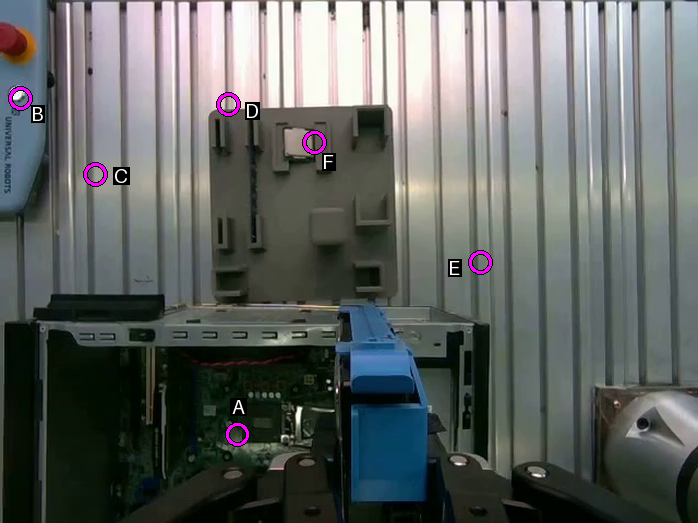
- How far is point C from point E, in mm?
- 454 mm
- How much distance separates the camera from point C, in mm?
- 492 mm
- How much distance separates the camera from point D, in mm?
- 499 mm
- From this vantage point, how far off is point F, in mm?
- 485 mm
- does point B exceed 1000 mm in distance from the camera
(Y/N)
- N
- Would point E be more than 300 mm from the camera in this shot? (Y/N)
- Y
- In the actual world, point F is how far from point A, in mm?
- 335 mm
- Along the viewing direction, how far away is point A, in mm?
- 474 mm
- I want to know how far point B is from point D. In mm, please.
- 213 mm
